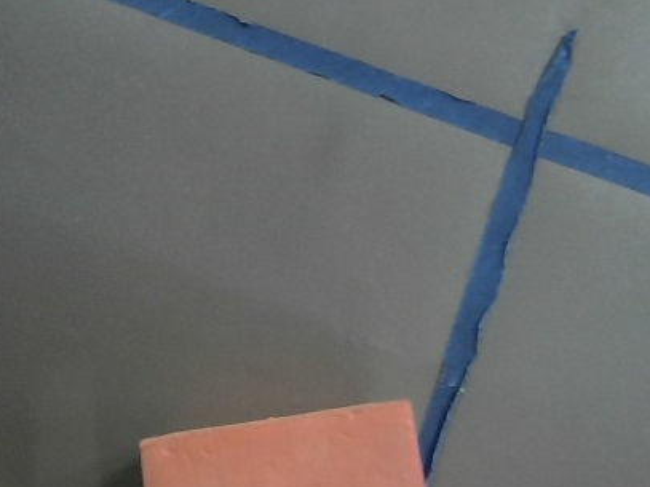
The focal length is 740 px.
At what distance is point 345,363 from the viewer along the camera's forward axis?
225mm

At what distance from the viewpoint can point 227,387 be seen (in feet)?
0.72

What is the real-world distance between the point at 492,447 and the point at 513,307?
43 millimetres

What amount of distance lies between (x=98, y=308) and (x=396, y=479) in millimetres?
109

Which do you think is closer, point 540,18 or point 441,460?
point 441,460

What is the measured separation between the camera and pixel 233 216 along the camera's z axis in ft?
0.76

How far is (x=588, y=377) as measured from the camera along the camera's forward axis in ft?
0.76

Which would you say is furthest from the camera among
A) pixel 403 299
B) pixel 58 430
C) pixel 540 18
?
pixel 540 18

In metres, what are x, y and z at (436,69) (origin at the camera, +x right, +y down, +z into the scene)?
(0.036, -0.057, 0.250)

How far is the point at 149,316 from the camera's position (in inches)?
8.72

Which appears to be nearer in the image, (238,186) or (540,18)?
(238,186)

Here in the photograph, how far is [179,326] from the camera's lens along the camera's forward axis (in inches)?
8.74

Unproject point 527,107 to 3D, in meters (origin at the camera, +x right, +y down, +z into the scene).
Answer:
(0.066, -0.044, 0.250)

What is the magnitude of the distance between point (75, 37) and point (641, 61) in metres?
0.19

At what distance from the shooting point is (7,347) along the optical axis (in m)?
0.21

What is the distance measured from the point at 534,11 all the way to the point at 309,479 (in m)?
0.18

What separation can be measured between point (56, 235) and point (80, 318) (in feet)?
0.09

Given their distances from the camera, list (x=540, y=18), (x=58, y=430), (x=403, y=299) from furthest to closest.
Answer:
(x=540, y=18) > (x=403, y=299) > (x=58, y=430)

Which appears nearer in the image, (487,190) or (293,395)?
(293,395)

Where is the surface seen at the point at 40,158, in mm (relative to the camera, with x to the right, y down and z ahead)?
(-89, -27, 229)

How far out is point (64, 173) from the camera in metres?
0.23

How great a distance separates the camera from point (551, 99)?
0.25 m

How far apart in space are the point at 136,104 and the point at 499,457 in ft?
0.51
